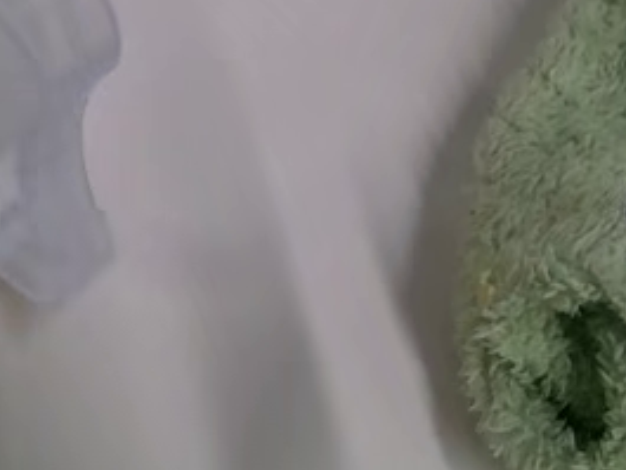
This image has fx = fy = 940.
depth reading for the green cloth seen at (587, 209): 0.161 m
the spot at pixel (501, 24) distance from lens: 0.236 m
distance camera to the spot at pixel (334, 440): 0.170 m
